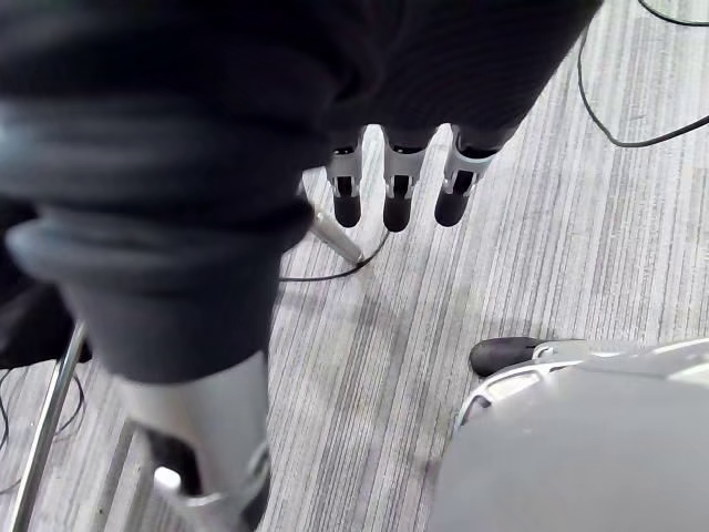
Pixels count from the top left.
> Give an estimate of the distance between the spot at pixel (119, 435) and the spot at pixel (24, 483). Answer in centimeters. Number only.
14.8
> Estimate the camera's range to the spot at pixel (443, 32). Answer in centimeters. Number only.
6.0
> Which one's nearer, the spot at pixel (119, 435) or the spot at pixel (461, 153)?
spot at pixel (461, 153)
> What depth does the camera see the spot at pixel (527, 103) at in centimeters? Number only.
8.3
